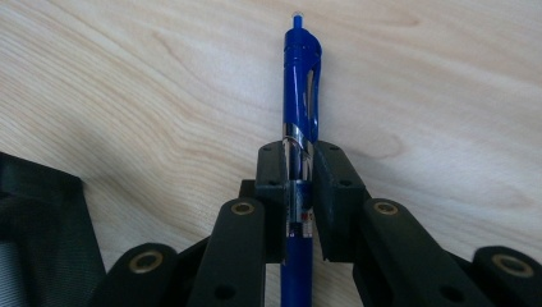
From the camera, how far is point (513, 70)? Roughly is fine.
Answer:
Around 0.12 meters.
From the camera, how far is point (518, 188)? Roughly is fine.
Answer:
Around 0.11 meters.
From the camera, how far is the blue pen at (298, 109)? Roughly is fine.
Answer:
Around 0.10 meters.
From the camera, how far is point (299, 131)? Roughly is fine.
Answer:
Around 0.10 meters.
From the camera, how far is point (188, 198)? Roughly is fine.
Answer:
Around 0.13 meters.
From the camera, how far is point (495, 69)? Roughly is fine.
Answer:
Around 0.12 meters.
